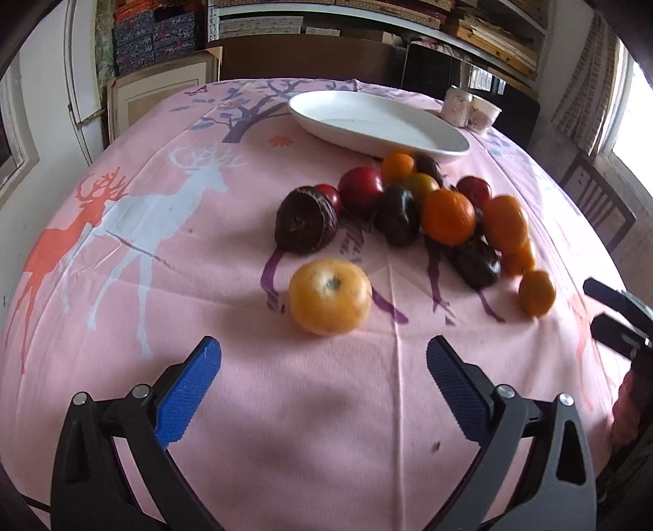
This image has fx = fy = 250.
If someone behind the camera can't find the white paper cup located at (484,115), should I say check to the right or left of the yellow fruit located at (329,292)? Right.
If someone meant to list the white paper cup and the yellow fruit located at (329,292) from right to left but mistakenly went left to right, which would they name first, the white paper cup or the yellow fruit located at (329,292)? The yellow fruit.
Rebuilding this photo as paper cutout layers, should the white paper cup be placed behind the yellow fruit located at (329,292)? Yes.
